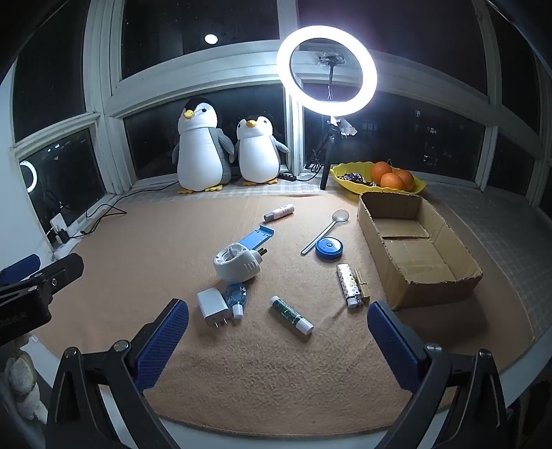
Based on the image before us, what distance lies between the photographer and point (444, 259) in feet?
1.044

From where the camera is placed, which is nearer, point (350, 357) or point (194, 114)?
point (350, 357)

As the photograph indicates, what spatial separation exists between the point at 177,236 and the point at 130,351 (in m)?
0.409

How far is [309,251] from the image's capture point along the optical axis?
0.377 meters

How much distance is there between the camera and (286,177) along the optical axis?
65.5cm

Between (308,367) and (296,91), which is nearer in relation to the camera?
(308,367)

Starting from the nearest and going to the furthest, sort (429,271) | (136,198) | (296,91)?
(429,271)
(296,91)
(136,198)

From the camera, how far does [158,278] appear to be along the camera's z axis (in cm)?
33.5

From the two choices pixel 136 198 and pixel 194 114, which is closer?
pixel 194 114

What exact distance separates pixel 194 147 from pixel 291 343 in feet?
1.849

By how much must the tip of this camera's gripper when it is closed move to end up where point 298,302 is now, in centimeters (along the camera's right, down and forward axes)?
(2.9, 5.1, 16.2)

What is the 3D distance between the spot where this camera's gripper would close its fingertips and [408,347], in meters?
0.083

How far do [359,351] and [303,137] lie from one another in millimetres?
613

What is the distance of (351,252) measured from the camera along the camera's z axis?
1.207 feet

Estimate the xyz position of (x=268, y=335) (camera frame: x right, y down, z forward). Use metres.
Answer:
(-0.010, 0.121, 0.250)

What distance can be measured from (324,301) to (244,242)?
188mm

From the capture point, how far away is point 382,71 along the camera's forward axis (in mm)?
445

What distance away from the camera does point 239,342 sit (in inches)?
9.60

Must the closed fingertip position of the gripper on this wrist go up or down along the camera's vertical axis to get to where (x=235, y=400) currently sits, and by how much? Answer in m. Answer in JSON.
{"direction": "down", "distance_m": 0.139}

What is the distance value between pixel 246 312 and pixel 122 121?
2.834ft

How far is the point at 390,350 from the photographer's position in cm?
7.6

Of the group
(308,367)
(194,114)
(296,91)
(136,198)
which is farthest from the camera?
(136,198)

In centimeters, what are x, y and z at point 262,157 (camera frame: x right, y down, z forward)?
(-4.3, -23.7, 58.0)

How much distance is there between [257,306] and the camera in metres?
0.288

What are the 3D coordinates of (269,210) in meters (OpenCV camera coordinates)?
(-0.017, -0.068, 0.499)

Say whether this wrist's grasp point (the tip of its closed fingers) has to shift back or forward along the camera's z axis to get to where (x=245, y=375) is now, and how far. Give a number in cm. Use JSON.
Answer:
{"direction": "forward", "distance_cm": 7.7}

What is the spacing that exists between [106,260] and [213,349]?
355 mm
